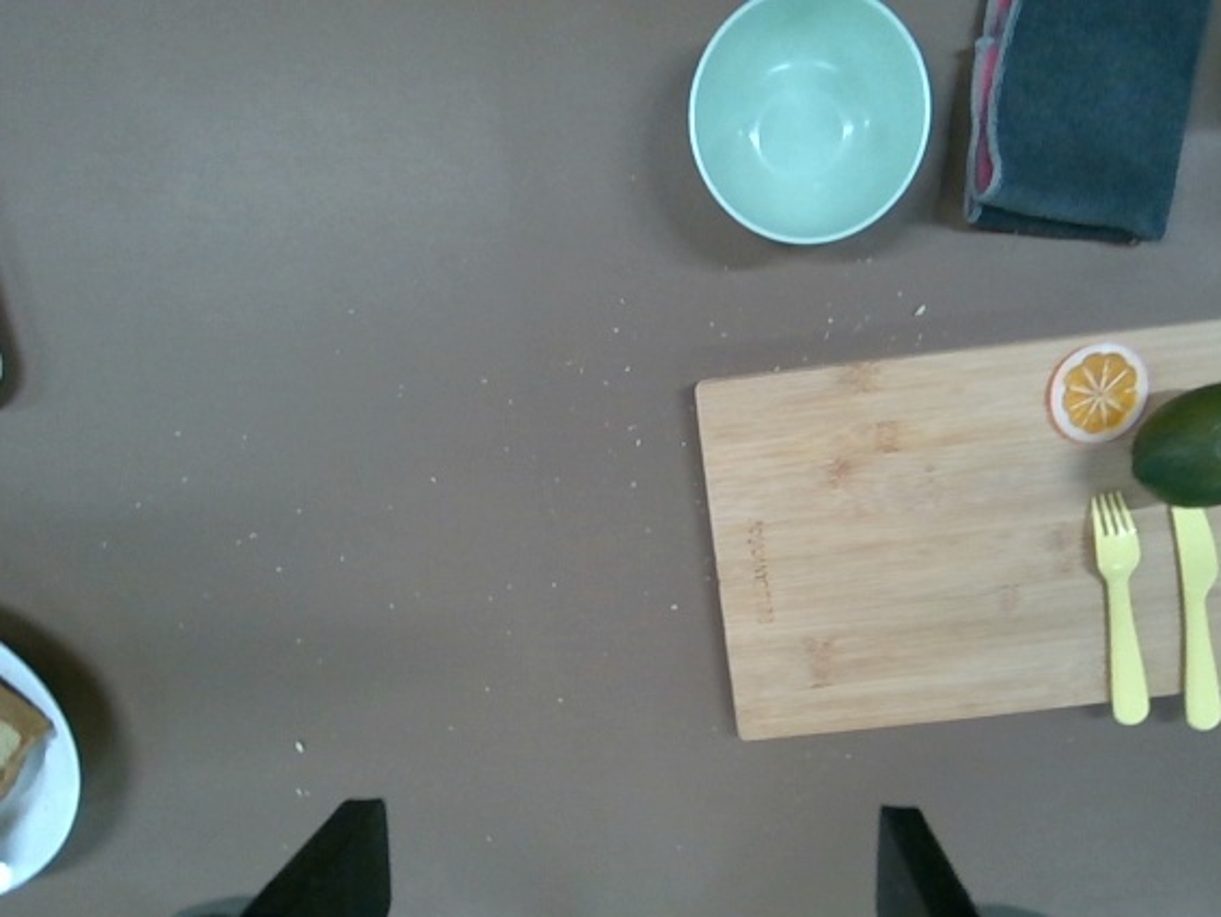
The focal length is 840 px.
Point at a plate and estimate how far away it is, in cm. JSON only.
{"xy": [39, 808], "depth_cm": 57.4}
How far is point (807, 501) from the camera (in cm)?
50.8
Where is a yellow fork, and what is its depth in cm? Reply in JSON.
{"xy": [1114, 529], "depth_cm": 50.0}
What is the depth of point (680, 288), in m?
0.489
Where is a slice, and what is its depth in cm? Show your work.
Location: (1101, 387)
Endpoints: (1049, 392), (1148, 392)
Span in pixels = 1148 - 1049 = 99 px
True span ≈ 5.8 cm
Distance = focal length × true span / span in pixels = 840 × 5.8 / 99 = 49.2 cm
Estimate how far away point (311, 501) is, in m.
0.531
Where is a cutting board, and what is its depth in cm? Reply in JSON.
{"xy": [898, 501], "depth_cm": 50.7}
